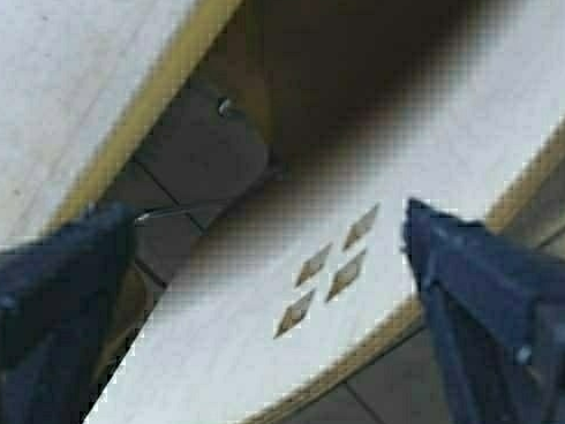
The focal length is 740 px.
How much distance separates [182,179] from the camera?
50.13 inches

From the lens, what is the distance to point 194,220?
1299 millimetres

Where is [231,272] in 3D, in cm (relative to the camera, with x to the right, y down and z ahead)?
(-3.5, 4.1, 51.2)

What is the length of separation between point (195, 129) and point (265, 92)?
0.580 metres

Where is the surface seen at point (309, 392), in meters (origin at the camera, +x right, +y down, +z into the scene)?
(0.011, 0.071, 0.295)

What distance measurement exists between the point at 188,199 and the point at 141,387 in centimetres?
84.3

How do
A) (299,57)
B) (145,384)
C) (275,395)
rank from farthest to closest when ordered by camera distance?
(299,57) → (145,384) → (275,395)

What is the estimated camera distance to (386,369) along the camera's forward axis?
1.297 m

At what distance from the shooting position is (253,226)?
56.5cm

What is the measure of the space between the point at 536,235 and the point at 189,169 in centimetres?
56.4

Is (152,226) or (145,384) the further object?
(152,226)

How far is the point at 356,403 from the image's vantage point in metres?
1.354

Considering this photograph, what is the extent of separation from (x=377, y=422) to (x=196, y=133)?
2.004 ft

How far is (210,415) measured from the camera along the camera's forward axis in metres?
0.345

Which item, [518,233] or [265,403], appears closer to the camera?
[265,403]

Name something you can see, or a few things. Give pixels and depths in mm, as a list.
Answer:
- backrest (276, 349): 344 mm

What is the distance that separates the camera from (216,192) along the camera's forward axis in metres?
1.262

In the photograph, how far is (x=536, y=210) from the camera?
3.498 ft
